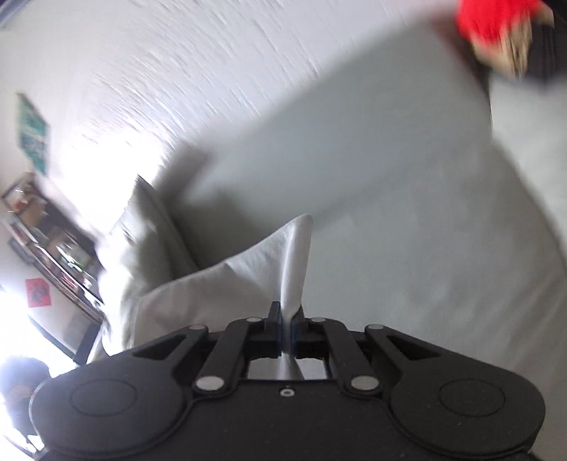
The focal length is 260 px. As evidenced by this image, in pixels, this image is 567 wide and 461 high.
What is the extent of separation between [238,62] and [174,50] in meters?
0.211

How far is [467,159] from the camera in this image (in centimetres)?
31.1

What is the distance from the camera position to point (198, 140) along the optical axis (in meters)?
0.748

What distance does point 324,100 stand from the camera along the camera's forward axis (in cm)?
46.3

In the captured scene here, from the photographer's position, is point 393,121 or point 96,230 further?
point 96,230

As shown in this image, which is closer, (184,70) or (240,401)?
(240,401)

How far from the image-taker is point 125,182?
96.9 centimetres

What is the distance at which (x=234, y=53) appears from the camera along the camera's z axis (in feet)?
1.736

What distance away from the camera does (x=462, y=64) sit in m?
0.307

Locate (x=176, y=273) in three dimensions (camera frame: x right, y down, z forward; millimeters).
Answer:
(-359, 84, 792)

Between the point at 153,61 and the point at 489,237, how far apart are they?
2.937ft

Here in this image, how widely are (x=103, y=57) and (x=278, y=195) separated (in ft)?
2.689

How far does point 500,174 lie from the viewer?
25.0cm

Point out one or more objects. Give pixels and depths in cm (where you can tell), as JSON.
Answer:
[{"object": "textured white wall", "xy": [213, 71], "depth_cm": 57.6}, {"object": "red square sign", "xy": [38, 293]}]

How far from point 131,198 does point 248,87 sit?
1.845 feet

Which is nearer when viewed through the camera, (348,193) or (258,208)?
(348,193)

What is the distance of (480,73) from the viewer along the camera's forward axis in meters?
0.301

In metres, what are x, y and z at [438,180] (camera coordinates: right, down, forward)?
(0.218, -0.097, 0.333)
